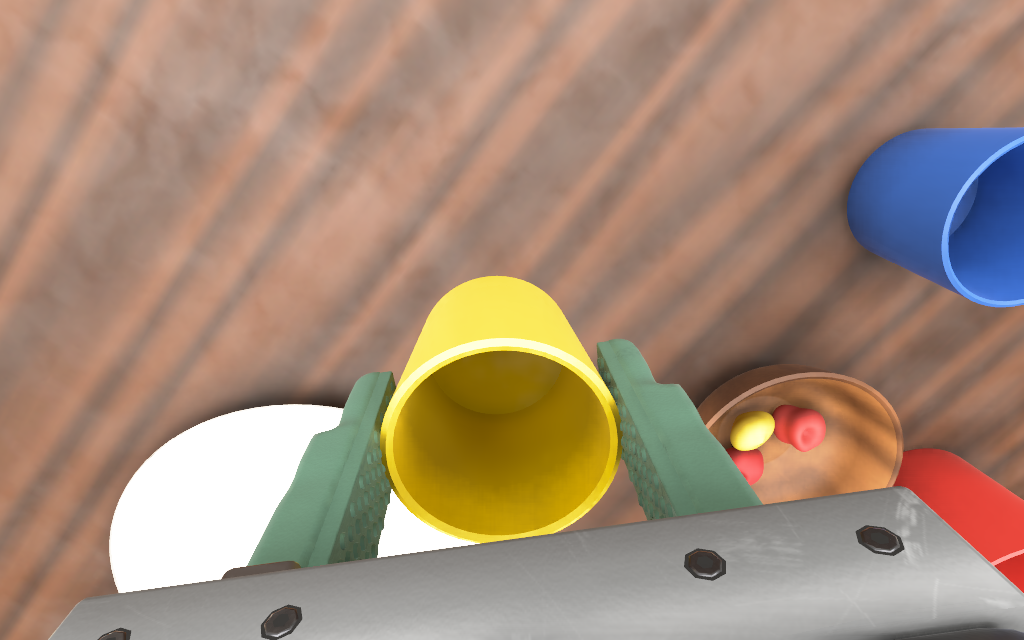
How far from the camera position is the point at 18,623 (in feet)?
1.316

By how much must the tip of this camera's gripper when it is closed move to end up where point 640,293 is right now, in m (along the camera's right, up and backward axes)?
(0.080, 0.035, -0.172)

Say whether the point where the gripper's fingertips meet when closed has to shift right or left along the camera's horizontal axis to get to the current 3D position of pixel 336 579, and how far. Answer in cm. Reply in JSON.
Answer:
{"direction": "left", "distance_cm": 1.9}

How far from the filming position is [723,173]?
0.311 metres

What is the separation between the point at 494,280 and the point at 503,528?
2.86 inches

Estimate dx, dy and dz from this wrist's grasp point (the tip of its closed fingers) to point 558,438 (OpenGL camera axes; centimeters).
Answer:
(1.8, -1.6, -0.5)

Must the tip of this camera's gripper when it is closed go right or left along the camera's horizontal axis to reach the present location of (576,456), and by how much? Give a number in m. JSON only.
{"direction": "right", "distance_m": 0.022}

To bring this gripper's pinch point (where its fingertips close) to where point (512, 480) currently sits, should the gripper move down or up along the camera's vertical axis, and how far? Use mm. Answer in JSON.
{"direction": "down", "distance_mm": 27}

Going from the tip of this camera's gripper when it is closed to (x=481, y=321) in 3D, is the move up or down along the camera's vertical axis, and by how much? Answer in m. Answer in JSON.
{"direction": "up", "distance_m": 0.019}

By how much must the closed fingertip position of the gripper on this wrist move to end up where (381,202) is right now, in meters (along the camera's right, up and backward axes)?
(-0.068, 0.083, -0.145)

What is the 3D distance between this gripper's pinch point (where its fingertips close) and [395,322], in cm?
18.3

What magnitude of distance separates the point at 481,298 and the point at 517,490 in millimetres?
55

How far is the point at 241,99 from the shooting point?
28.5 centimetres

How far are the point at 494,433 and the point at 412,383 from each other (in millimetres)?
63

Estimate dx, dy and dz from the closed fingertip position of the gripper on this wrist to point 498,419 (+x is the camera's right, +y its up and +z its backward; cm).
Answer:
(-0.1, -1.4, -2.6)

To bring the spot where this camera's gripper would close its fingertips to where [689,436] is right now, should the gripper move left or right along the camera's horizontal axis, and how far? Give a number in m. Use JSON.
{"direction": "right", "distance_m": 0.039}

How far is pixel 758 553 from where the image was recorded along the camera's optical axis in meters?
0.067

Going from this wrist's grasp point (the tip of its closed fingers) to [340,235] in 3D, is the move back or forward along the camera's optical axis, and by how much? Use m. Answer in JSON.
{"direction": "forward", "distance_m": 0.150}

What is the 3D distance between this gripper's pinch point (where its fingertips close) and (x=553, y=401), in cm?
2.8

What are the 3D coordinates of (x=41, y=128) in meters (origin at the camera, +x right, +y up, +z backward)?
(-0.238, 0.097, -0.285)
